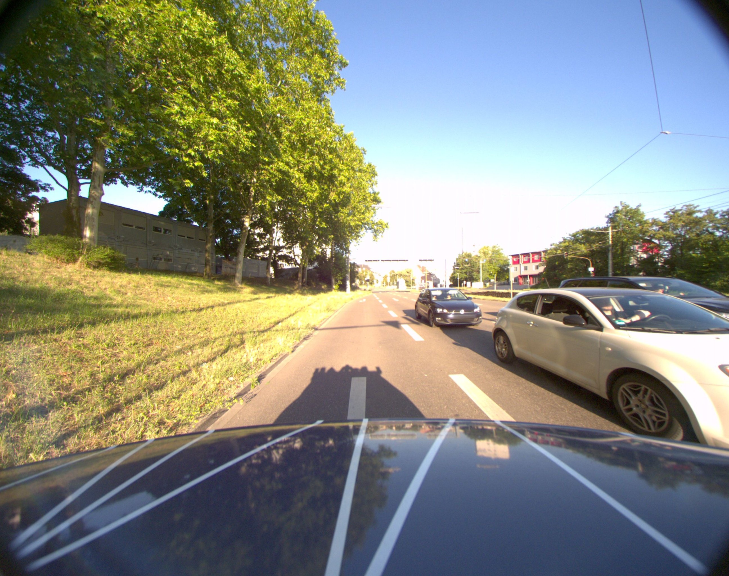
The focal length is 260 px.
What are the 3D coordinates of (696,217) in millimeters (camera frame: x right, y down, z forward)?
(43207, -9558, 33418)

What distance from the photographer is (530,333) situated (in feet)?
13.2

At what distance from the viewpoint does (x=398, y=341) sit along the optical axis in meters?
7.90

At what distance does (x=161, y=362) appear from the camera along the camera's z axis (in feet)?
16.9

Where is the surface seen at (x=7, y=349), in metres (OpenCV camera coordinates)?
(-5.99, 0.98, 4.27)

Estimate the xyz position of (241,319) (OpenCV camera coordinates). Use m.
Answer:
(-4.86, 1.13, 10.01)

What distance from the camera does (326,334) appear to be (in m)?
9.31

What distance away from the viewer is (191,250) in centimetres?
2911

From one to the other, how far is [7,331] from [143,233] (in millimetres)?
25600

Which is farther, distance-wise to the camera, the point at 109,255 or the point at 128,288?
the point at 109,255

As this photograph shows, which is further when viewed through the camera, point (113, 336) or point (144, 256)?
point (144, 256)

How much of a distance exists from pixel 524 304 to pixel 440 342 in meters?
3.19

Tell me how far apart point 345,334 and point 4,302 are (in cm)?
842

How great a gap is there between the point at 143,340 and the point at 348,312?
1197cm

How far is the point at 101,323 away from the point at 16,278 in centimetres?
414

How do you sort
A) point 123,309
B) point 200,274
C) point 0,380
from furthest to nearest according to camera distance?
point 200,274 → point 123,309 → point 0,380

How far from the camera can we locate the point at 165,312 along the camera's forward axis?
8.88 m

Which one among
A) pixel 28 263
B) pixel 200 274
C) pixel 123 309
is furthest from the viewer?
pixel 200 274

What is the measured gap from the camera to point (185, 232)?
28631mm

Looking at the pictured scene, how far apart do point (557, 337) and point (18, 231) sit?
33.4 m

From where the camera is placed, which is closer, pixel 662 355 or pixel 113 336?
pixel 662 355

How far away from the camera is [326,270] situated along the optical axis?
53.2 m

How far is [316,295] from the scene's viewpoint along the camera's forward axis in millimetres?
30587
